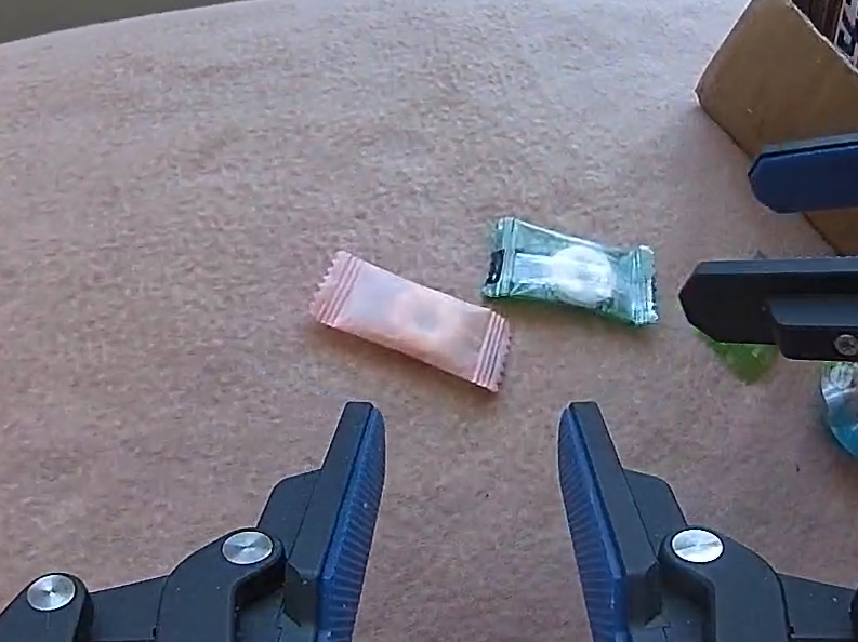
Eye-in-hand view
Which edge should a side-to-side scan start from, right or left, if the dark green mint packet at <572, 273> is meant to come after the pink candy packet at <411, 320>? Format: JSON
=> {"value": "left"}
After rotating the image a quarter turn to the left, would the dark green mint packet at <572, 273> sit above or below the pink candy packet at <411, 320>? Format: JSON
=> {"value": "above"}
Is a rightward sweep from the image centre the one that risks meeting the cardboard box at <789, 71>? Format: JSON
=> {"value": "yes"}
